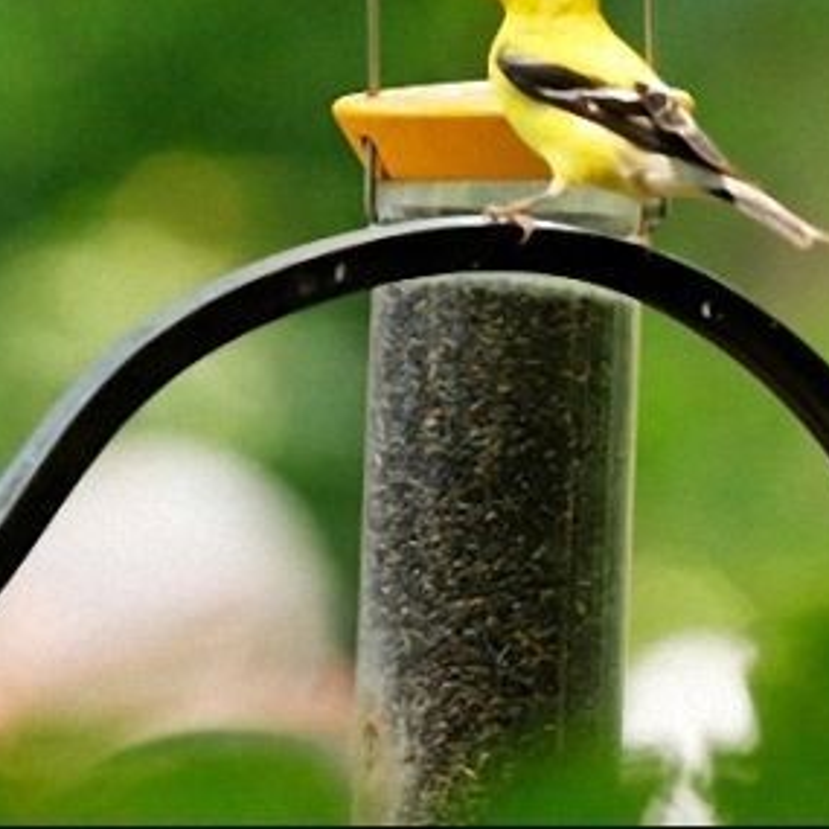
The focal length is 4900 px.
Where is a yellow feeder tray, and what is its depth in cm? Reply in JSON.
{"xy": [437, 135], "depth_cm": 157.3}
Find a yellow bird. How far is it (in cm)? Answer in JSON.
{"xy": [600, 97], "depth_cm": 154.2}
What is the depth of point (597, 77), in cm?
155.0
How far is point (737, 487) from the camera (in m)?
0.964
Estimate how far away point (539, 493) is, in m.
1.687
